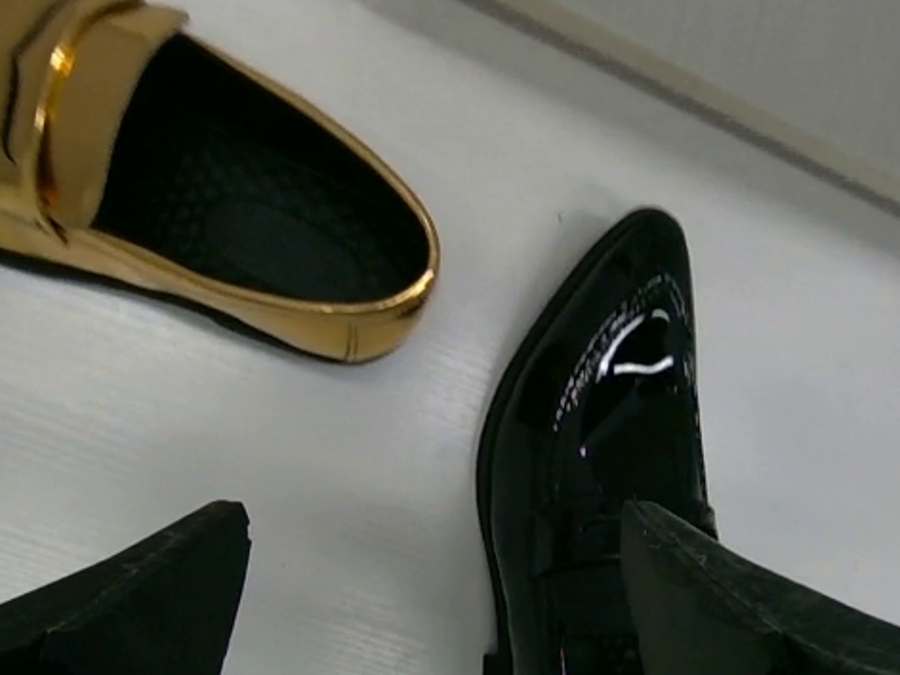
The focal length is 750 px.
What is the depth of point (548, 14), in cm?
30.1
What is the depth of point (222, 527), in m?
0.133
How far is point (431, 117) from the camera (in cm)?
34.6
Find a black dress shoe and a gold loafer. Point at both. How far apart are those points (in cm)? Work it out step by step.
Black dress shoe: at (593, 412), depth ≈ 32.9 cm
Gold loafer: at (39, 113), depth ≈ 23.2 cm
Gap in the image plane ≈ 21.2 cm
Depth gap = 32.9 - 23.2 = 9.7 cm
Straight-line distance = √(gap in the image plane² + depth gap²) = √(21.2² + 9.7²) = 23.3 cm
